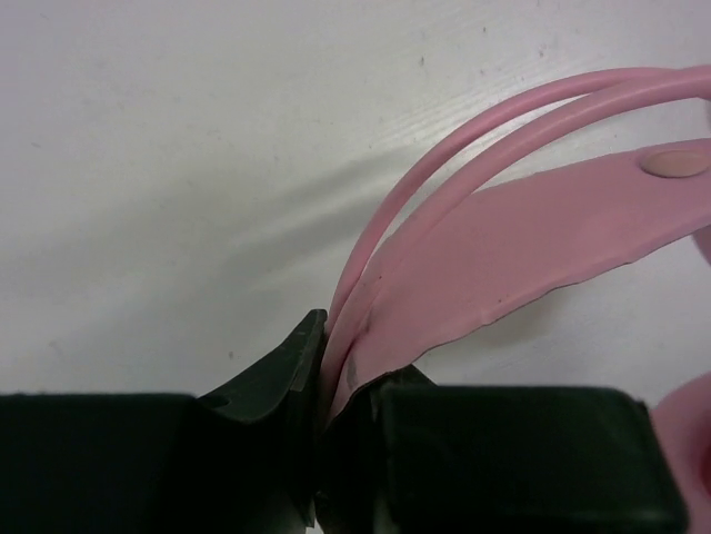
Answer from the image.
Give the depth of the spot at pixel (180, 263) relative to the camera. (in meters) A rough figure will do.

0.25 m

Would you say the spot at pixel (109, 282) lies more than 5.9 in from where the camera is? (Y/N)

Y

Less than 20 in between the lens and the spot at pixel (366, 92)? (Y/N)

Y

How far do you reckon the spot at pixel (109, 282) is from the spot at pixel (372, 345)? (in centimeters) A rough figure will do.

21 cm

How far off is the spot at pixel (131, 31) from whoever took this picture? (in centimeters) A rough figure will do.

22 cm

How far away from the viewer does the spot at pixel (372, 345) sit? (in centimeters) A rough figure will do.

9 cm

